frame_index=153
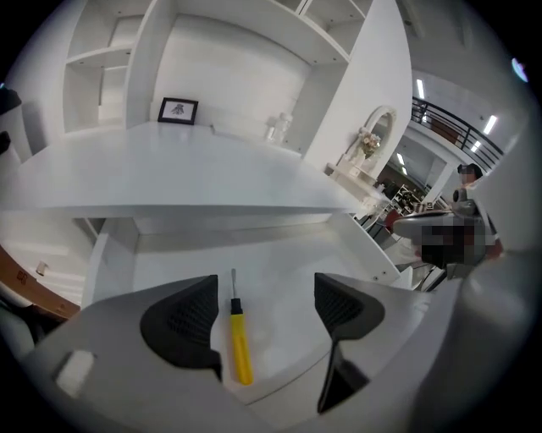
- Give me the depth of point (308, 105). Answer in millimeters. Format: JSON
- {"answer_mm": 499}
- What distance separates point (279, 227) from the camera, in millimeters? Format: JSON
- {"answer_mm": 344}
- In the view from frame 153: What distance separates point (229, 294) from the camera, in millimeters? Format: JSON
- {"answer_mm": 180}
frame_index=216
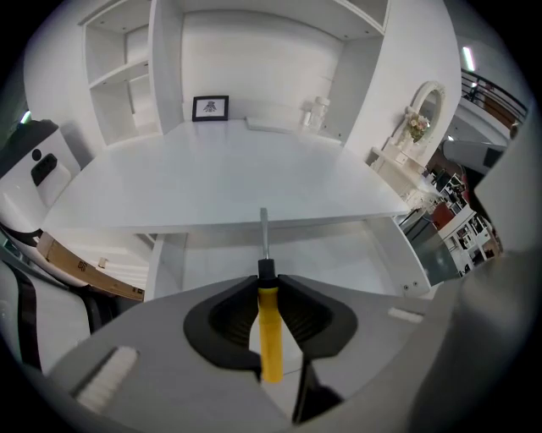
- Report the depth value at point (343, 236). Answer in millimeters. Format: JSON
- {"answer_mm": 319}
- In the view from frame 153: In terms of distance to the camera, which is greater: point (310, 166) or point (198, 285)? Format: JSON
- {"answer": "point (310, 166)"}
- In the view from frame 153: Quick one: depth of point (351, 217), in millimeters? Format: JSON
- {"answer_mm": 369}
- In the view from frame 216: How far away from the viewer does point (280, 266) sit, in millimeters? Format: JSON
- {"answer_mm": 247}
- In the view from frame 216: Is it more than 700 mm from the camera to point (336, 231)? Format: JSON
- {"answer": false}
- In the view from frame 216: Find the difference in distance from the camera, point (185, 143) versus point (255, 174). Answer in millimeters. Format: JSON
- {"answer_mm": 62}
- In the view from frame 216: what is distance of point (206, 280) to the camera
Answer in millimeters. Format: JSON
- {"answer_mm": 203}
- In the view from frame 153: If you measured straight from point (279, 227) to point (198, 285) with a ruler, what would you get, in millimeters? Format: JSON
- {"answer_mm": 290}
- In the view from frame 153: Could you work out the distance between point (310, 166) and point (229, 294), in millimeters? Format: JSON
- {"answer_mm": 500}
